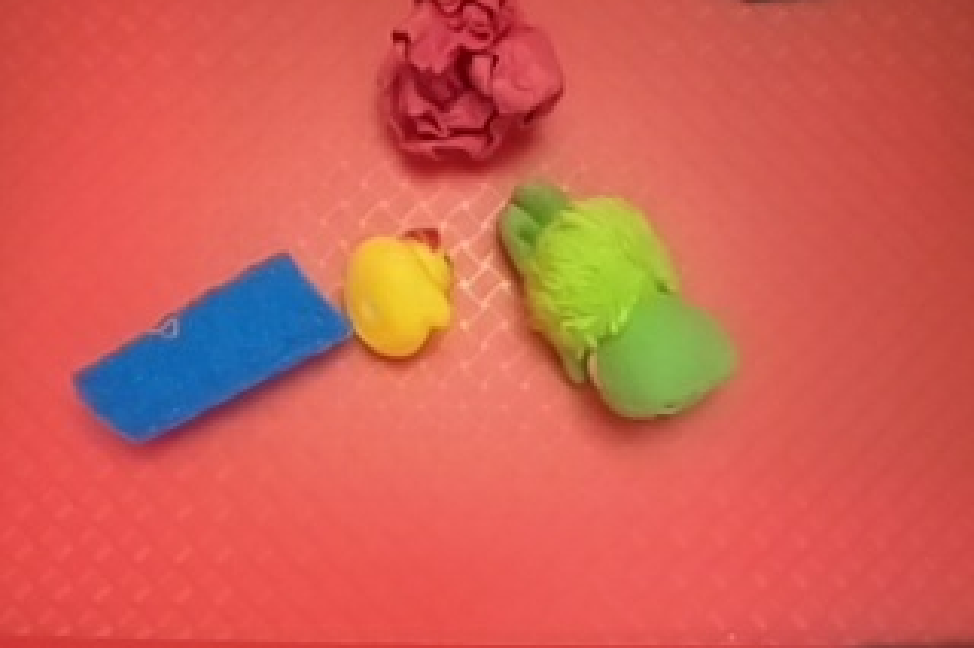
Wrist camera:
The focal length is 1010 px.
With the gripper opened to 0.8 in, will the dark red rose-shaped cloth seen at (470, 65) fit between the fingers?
Nope
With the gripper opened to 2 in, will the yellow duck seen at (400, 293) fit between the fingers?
Yep
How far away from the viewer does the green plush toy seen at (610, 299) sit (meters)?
Roughly 0.269 m
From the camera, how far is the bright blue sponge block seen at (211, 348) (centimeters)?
Roughly 27.6 cm
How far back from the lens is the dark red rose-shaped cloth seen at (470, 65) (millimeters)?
Roughly 271 mm
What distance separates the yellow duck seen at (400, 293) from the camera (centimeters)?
Roughly 27.8 cm
